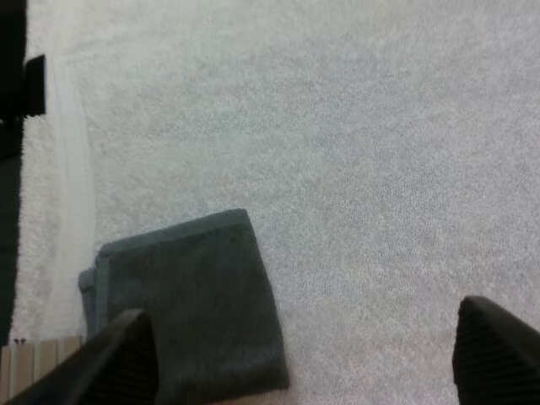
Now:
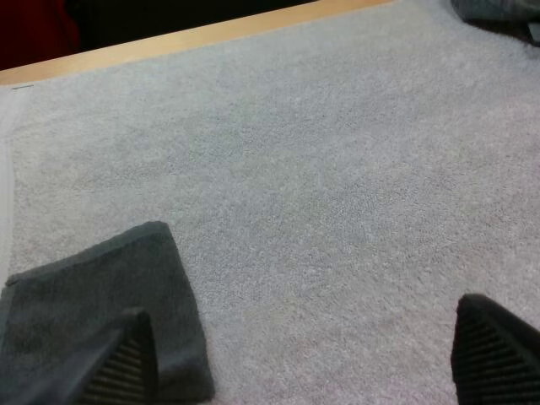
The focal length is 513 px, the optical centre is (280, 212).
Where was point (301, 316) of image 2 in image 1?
[367, 318]
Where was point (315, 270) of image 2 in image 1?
[384, 270]
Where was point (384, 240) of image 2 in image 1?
[453, 246]
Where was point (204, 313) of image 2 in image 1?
[279, 301]
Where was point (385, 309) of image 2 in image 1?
[445, 321]
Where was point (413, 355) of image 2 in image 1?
hidden
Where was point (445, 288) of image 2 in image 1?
[503, 308]
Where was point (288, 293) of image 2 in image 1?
[356, 291]
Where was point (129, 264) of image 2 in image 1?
[212, 251]
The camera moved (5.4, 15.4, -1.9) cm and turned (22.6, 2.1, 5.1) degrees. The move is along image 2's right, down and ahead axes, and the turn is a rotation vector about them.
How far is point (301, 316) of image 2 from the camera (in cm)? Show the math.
In image 1: (367, 318)
Lens distortion: small
Corrected for the turn = (367, 318) rotated by (-22.6, -2.1, -5.1) degrees = (382, 550)
Parallax in y = 550 - 316 = 234 px
Pixels from centre = 550 - 212 = 338 px
Depth = (focal length * move down - pixels from centre * move ahead) / parallax = (513 * 15.4 - 338 * (-1.9)) / 234 = (7900.2 - (-642.2)) / 234 = 8542.4 / 234 = 36.5 cm
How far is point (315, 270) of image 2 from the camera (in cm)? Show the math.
In image 1: (384, 270)
Lens distortion: small
Corrected for the turn = (384, 270) rotated by (-22.6, -2.1, -5.1) degrees = (392, 485)
Parallax in y = 485 - 270 = 215 px
Pixels from centre = 485 - 212 = 273 px
Depth = (focal length * move down - pixels from centre * move ahead) / parallax = (513 * 15.4 - 273 * (-1.9)) / 215 = (7900.2 - (-518.7)) / 215 = 8418.9 / 215 = 39.2 cm
